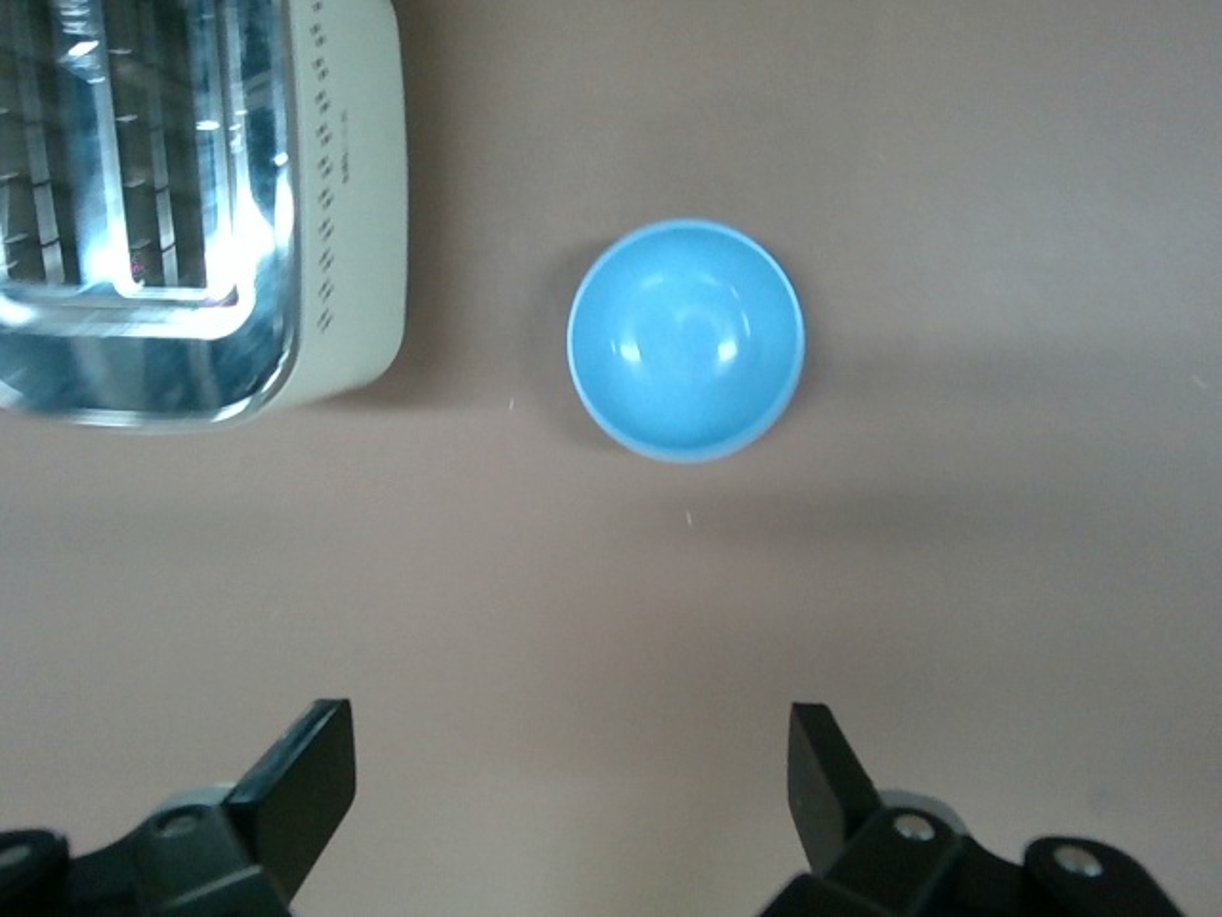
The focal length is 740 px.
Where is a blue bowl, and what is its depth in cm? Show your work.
Pixel: (684, 323)
Opposite edges: (685, 220), (685, 461)
Span in pixels = 461 - 220 = 241 px
Physical span ≈ 13.8 cm
Depth = focal length × physical span / span in pixels = 740 × 13.8 / 241 = 42.4 cm
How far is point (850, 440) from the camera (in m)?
0.49
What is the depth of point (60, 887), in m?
0.10
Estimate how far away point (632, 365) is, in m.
0.46
